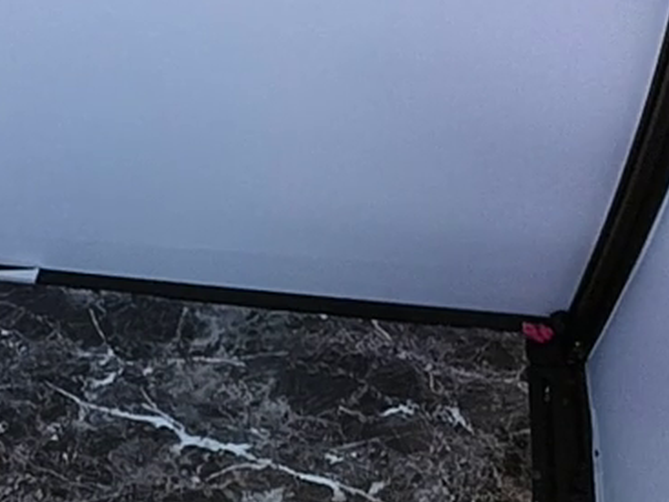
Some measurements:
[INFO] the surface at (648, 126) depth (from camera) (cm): 42.2
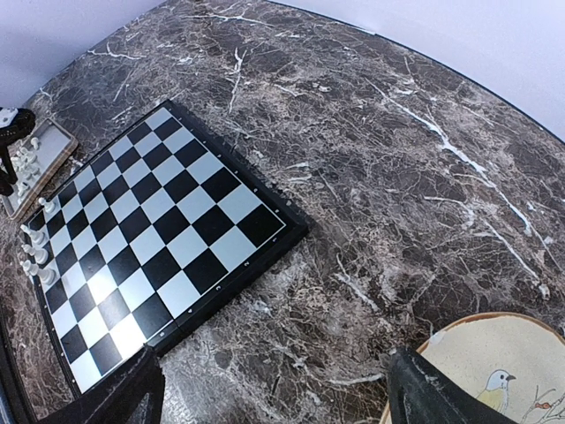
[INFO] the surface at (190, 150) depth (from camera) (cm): 32.9
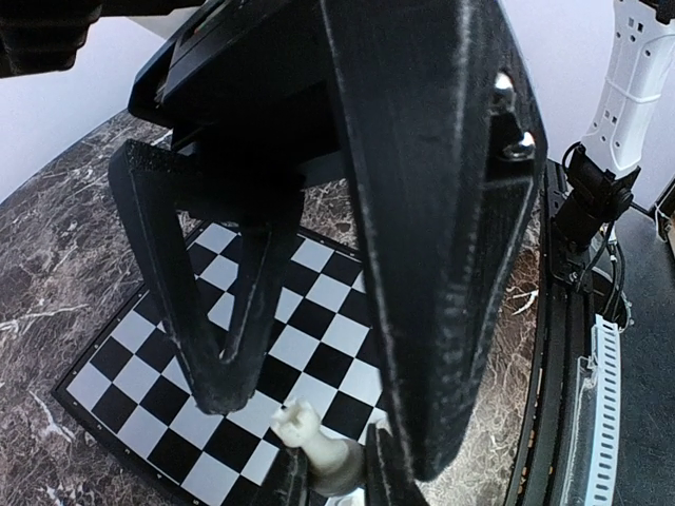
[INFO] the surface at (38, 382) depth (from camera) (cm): 24.6
